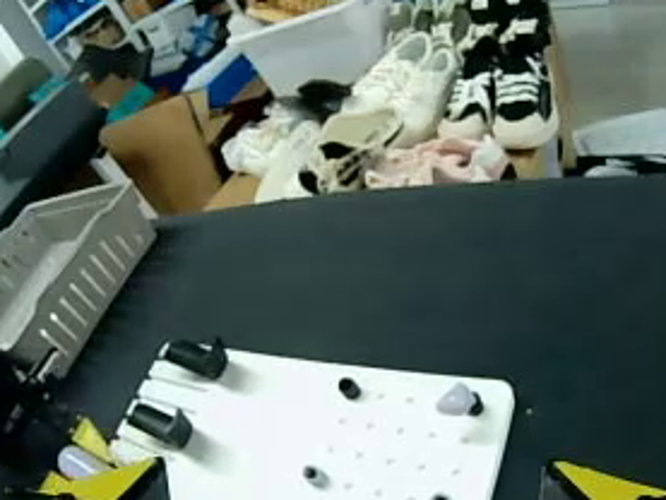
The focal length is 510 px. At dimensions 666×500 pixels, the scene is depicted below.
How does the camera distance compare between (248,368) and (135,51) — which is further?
(135,51)

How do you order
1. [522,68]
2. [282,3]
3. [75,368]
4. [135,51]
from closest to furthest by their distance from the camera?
[75,368] < [522,68] < [282,3] < [135,51]

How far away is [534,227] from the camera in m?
0.353

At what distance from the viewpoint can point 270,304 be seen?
0.420 m

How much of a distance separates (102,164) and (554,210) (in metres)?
1.528

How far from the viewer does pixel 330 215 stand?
1.553 feet

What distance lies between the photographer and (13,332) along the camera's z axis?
63.9cm

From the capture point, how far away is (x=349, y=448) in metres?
0.285

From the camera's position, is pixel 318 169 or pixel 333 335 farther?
pixel 318 169

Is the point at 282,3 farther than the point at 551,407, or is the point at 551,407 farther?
the point at 282,3

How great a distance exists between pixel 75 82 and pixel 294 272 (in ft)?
4.541

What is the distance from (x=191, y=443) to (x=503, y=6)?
3.740 ft

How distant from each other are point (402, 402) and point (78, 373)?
36.8 cm

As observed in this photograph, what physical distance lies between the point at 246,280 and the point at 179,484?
0.198 meters

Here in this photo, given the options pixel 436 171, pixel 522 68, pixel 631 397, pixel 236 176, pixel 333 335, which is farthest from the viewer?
pixel 236 176

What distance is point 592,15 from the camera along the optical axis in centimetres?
216.1

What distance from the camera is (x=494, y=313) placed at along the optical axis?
31.7 cm

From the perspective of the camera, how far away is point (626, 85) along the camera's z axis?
165.9 cm

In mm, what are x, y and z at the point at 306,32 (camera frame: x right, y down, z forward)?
(-69, -540, 1175)

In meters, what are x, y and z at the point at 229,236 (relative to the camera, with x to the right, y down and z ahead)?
(-0.109, -0.014, 0.526)

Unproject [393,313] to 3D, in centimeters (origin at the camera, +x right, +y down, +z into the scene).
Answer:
(4.3, 4.5, 35.6)

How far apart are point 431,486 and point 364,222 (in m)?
0.248

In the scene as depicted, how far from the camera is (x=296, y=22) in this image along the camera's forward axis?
45.22 inches
